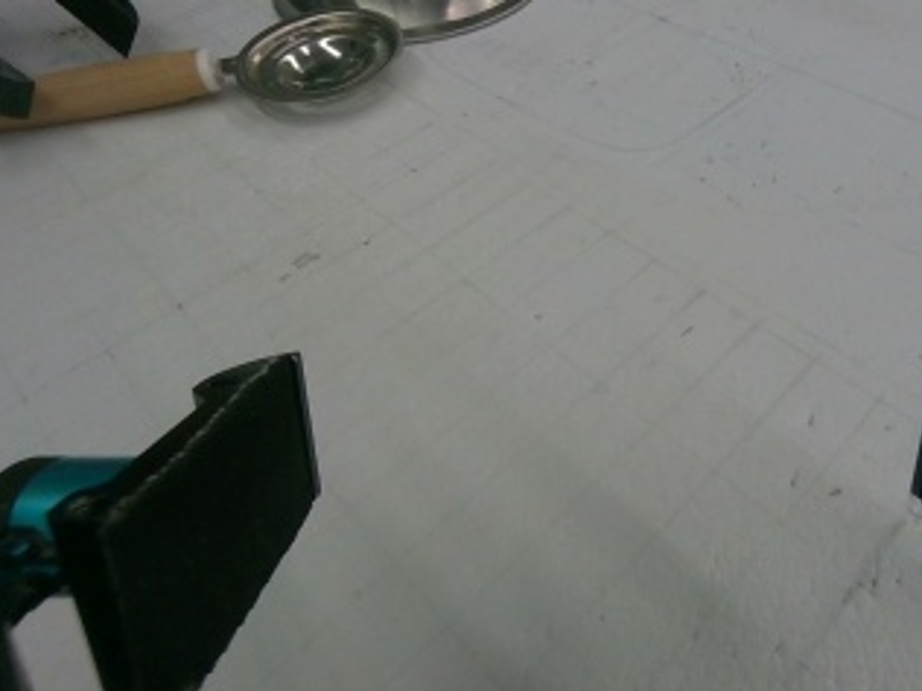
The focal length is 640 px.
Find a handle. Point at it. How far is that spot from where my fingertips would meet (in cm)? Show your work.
Where the fingertips would meet: pixel (594, 386), depth ≈ 11.2 cm
Handle: pixel (115, 88), depth ≈ 26.1 cm
Ahead = object depth − fingertip depth = 26.1 − 11.2 = 14.9 cm
Right of the fingertips ≈ -18.7 cm
Down from the fingertips ≈ -11.5 cm
Total distance = √(ahead² + right² + down²) = √(14.9² + (-18.7)² + (-11.5)²) = 26.5 cm
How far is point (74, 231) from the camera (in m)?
0.23
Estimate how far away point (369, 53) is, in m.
0.28
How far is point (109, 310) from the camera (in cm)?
20.2
